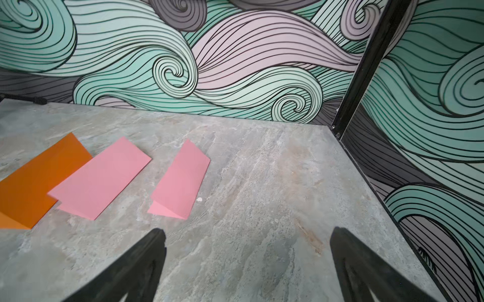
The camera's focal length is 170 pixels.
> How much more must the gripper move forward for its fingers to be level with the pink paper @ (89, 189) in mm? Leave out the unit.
137
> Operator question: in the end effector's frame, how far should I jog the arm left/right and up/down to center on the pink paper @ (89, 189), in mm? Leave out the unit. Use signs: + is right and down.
(-236, 76)
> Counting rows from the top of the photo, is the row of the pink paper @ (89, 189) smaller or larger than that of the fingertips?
smaller
